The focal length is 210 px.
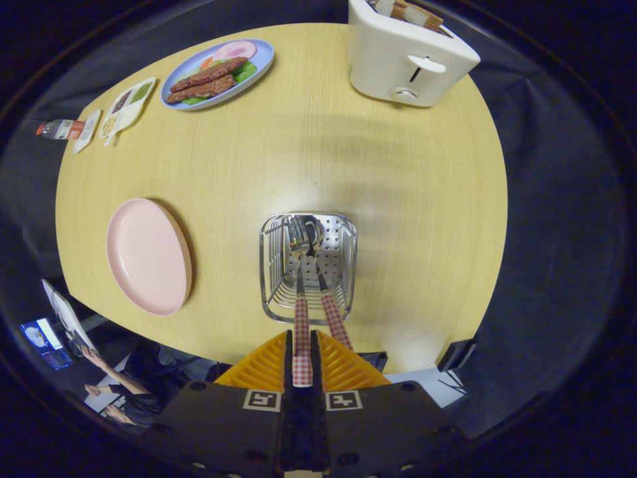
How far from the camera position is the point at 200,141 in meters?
0.247

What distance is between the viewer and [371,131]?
0.243 meters

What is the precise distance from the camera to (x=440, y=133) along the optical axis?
237 mm

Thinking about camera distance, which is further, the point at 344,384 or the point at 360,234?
the point at 360,234

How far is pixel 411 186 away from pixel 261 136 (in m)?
0.212

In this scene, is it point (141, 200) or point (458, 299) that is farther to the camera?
point (458, 299)

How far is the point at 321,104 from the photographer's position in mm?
237

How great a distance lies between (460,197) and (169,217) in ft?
1.368

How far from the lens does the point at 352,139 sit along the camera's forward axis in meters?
0.246

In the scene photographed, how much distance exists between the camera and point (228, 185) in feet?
0.855

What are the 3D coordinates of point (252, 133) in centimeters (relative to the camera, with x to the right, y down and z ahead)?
(-8.7, -16.4, 24.6)

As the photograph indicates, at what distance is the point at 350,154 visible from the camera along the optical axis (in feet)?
0.823

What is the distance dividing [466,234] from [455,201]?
59 millimetres

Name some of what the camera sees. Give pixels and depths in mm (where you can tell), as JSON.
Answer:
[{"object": "wire holder", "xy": [307, 265]}, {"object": "wooden table", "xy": [396, 200], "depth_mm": 260}, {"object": "pink plate", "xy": [147, 255], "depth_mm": 273}]

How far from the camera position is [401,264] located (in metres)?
0.275

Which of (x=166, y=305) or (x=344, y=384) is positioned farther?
(x=166, y=305)

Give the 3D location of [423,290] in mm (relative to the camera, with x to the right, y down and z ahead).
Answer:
(156, 86, 282)

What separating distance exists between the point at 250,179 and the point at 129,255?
11.07 inches
